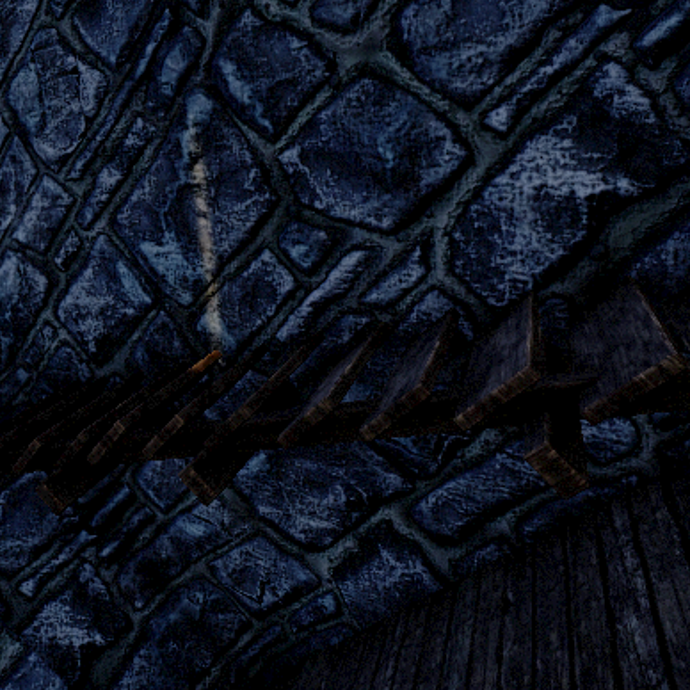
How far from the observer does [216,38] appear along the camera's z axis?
2932 millimetres

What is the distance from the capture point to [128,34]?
305 cm

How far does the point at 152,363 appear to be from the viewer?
3842 millimetres

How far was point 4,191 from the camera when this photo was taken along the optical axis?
12.1 feet

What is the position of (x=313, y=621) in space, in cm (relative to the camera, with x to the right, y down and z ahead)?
(-26, 195, 420)

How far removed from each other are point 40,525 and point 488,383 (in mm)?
3587

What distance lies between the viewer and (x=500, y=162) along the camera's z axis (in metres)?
2.80

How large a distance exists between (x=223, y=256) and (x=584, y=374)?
6.80 feet

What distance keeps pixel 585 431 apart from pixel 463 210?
1283 mm

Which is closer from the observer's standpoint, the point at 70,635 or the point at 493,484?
the point at 493,484

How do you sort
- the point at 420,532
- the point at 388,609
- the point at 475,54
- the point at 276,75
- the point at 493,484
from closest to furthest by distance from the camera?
the point at 475,54 → the point at 276,75 → the point at 493,484 → the point at 420,532 → the point at 388,609

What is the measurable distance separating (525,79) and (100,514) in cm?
413

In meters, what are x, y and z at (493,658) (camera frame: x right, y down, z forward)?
(0.66, 1.45, 2.92)

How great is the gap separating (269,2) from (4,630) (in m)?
3.95

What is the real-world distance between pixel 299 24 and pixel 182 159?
101 cm

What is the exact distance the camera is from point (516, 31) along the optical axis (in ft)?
8.48

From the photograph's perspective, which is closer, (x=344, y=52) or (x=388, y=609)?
(x=344, y=52)

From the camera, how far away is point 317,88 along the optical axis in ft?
9.48

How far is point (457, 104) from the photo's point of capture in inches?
108

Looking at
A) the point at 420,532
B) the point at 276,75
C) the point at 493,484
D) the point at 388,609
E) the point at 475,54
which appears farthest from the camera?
the point at 388,609

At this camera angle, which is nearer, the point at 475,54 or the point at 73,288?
the point at 475,54

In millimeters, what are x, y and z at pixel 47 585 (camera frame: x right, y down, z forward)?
(-2129, 1711, 3890)

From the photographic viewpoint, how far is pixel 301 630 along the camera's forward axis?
4272 millimetres
